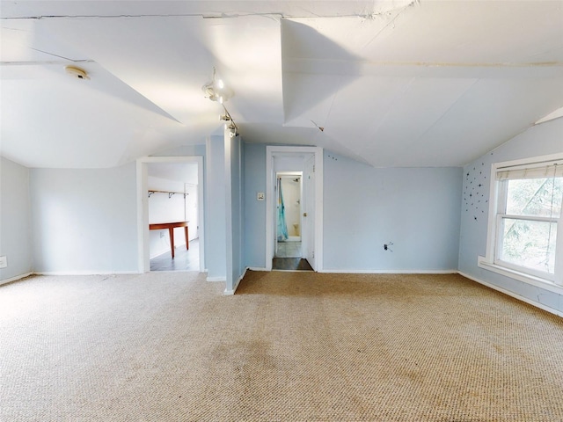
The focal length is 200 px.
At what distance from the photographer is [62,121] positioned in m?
2.21

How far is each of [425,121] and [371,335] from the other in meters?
2.20

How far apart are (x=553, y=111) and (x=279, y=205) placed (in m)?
4.87

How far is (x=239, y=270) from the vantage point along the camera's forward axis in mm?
2799

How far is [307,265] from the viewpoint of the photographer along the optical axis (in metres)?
3.48

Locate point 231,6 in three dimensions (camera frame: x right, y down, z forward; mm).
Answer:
(-236, -971, 935)

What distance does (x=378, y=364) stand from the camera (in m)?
1.36

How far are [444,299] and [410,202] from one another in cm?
142

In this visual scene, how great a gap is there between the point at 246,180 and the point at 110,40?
7.04 feet

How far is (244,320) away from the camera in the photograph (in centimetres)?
187

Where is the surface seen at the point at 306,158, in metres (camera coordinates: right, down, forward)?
(0.46, -0.96, 3.60)

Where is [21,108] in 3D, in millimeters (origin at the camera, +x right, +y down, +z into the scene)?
(-2677, -1055, 2027)

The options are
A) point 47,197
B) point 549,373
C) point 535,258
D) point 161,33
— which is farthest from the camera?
point 47,197

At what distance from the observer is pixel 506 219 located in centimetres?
252

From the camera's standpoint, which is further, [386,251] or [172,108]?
[386,251]

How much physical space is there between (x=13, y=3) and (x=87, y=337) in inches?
86.8

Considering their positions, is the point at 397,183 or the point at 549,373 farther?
the point at 397,183

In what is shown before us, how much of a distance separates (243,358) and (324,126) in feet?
7.87

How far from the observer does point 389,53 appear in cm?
134

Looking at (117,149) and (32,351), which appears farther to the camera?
(117,149)

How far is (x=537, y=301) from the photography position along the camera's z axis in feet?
6.89

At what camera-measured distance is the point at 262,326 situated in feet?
5.83

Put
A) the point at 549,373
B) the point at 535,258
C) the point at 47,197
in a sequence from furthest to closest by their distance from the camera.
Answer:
1. the point at 47,197
2. the point at 535,258
3. the point at 549,373
